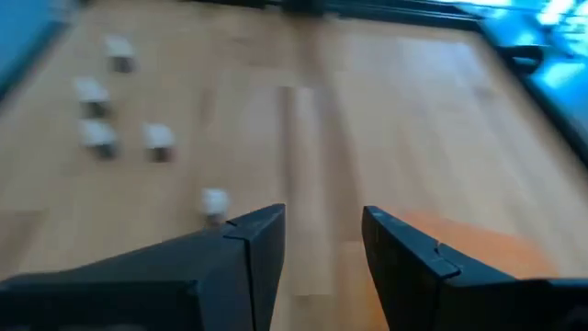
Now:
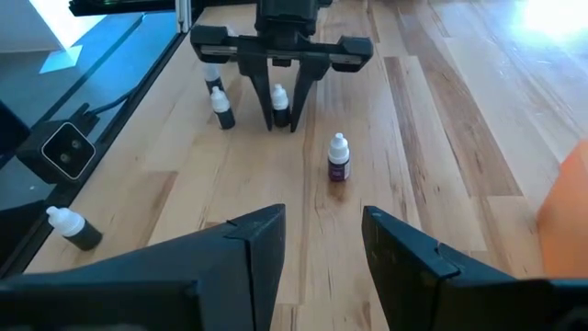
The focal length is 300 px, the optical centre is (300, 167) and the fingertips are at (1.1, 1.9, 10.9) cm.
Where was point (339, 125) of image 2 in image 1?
[221, 161]
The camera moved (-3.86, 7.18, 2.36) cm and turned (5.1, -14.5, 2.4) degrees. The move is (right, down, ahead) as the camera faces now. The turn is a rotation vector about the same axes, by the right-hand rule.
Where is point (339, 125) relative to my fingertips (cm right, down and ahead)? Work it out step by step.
Same point in image 1: (221, 161)
Lens distortion: small
Without the rotation = (221, 161) rotated by (-5.1, 14.5, -2.4) degrees = (299, 189)
Shift in y = 189 - 125 = 64 px
Pixels from centre = 189 - 167 = 22 px
Depth = (focal length × move down - pixels from centre × move ahead) / shift = (300 × 7.18 - 22 × 2.36) / 64 = (2154 - 51.92) / 64 = 2102.08 / 64 = 32.8 cm
Right of the camera = (x - centre x) × depth / focal length = (339 - 300) × 32.8 / 300 = 4.3 cm
Down from the camera = (y - centre y) × depth / focal length = (125 - 167) × 32.8 / 300 = -4.6 cm
From the fingertips = (right, down, depth) - fingertips = (4.3, -4.6, 32.8) - (1.1, 1.9, 10.9) = (3.2, -6.5, 21.9) cm
Between the fingers? no
